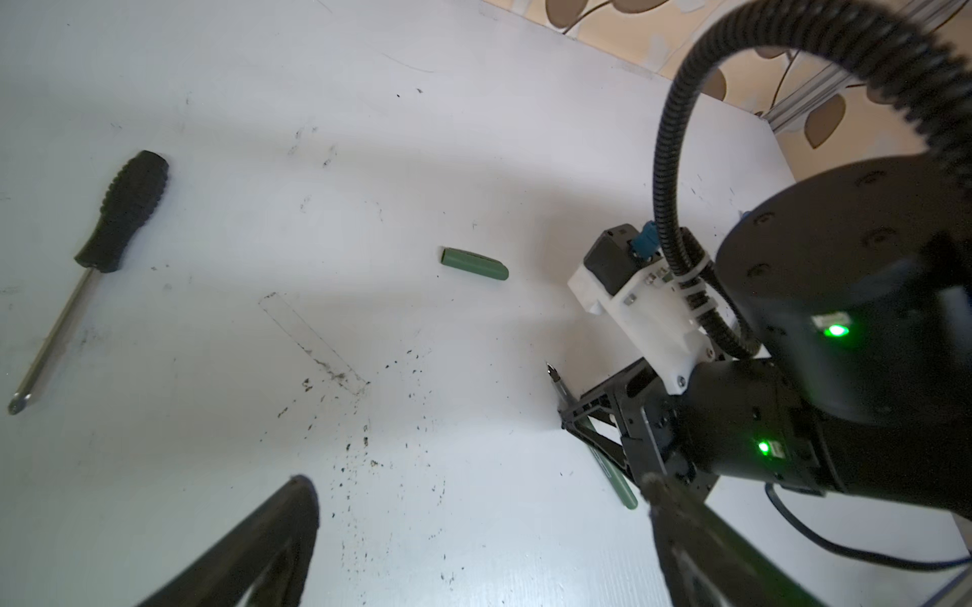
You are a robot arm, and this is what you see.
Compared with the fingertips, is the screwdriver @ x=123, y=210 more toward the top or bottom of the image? The screwdriver @ x=123, y=210 is nearer the top of the image than the fingertips.
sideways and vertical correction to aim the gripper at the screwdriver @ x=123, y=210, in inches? Roughly 8.1 inches to the left and 1.8 inches up.
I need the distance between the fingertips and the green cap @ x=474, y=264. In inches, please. Something like 8.0 inches.
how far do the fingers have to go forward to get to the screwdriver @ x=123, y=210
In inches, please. 5.4 inches in the pointing direction.
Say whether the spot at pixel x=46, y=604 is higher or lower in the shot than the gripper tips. The spot at pixel x=46, y=604 is lower in the shot.
